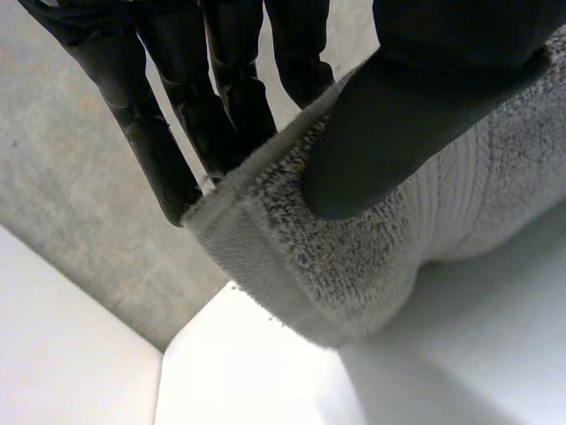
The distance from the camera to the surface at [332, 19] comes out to 0.744 m.
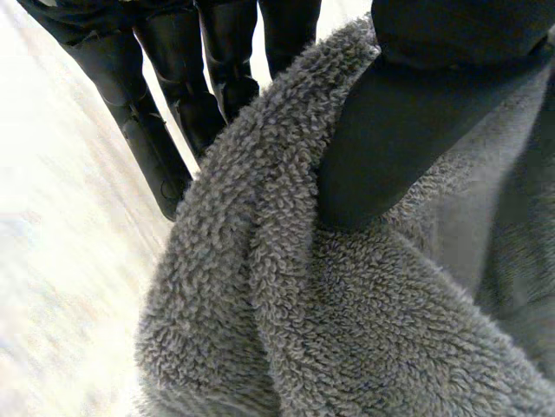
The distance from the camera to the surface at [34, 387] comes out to 0.515 m.
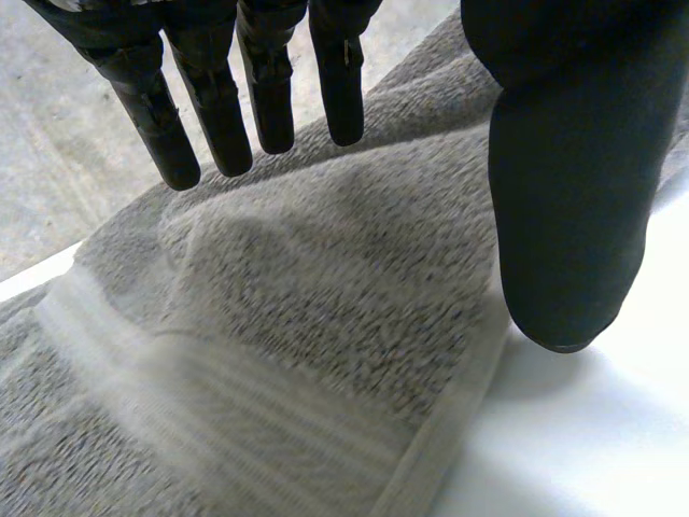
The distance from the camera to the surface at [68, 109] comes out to 0.540 m.
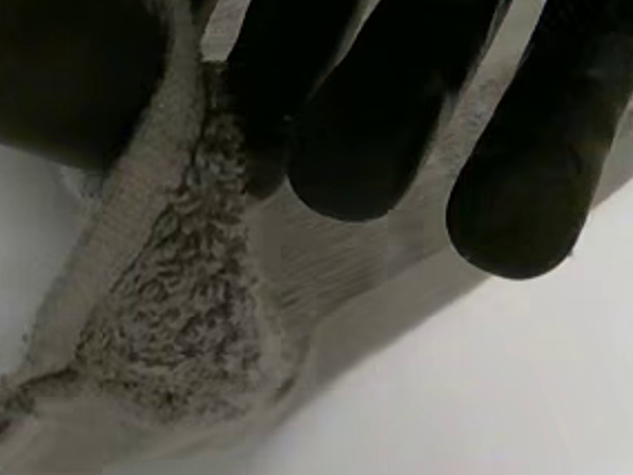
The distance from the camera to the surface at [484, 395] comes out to 0.309 m.
